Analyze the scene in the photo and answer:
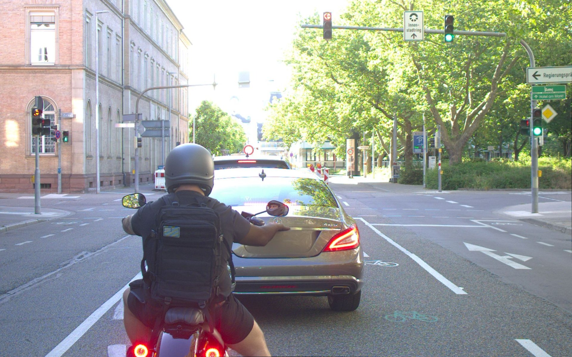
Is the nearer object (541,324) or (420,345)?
(420,345)

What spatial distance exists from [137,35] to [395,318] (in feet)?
173

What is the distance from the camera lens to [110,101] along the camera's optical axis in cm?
5334

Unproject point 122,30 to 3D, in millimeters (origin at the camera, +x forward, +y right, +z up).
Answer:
(57183, -9035, 8049)

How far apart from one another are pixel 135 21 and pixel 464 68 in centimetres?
2038

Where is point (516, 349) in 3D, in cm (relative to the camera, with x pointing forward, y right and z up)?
(848, 193, -144)

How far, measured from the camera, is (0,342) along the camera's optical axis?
28.8ft

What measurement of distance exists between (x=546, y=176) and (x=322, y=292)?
141 feet

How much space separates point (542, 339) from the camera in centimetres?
887

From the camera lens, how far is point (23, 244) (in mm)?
19363

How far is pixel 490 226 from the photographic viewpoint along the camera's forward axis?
82.1ft

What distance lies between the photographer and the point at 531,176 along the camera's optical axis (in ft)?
171

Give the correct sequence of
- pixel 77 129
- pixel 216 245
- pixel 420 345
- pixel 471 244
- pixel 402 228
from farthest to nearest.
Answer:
pixel 77 129, pixel 402 228, pixel 471 244, pixel 420 345, pixel 216 245

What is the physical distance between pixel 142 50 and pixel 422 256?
49.0 m

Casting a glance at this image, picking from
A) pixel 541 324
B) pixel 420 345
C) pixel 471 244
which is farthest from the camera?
pixel 471 244

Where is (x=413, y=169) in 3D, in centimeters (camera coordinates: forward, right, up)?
(7170, 909, 36)

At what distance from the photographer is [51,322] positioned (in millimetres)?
9838

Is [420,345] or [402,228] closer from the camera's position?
[420,345]

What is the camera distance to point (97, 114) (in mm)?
50716

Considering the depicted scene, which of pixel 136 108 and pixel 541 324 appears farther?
pixel 136 108

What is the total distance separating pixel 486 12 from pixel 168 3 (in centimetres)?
3304

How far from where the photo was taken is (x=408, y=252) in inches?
671

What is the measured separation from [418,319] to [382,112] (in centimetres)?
6542
